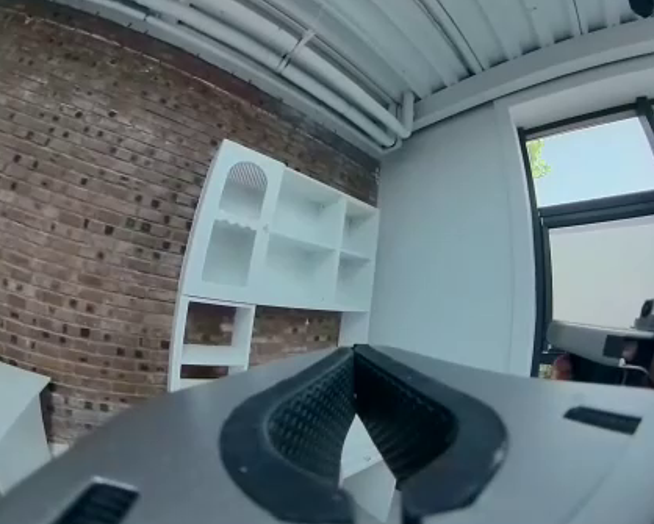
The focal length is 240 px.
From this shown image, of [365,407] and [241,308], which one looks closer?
[365,407]

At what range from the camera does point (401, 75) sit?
1.32 m

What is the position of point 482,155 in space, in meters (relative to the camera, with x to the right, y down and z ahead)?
(0.986, -0.650, 1.206)

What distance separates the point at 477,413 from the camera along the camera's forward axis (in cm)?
5.3

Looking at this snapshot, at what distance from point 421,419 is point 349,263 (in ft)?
4.72

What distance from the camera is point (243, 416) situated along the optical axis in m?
0.06

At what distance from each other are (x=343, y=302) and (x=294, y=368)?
1.34m

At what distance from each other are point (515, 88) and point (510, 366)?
1.66 meters

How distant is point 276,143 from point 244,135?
0.673 feet

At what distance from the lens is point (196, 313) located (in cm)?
110.3

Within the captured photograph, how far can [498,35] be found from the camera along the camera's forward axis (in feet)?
2.60

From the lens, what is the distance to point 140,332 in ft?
3.10

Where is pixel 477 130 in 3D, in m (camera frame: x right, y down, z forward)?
(1.010, -0.856, 1.234)

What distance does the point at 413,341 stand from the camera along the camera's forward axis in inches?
55.52

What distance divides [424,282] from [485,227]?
1.640ft

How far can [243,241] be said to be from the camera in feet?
3.19

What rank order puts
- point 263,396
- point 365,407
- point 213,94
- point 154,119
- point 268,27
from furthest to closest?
point 213,94 → point 154,119 → point 268,27 → point 365,407 → point 263,396

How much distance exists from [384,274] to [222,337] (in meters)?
1.11

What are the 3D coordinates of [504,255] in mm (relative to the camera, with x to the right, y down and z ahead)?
(939, -5, 1066)

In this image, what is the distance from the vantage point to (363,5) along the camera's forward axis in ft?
2.83

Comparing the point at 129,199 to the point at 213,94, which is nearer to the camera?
the point at 129,199

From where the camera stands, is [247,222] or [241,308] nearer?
[247,222]

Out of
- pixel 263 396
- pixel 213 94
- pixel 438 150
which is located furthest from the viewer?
pixel 438 150
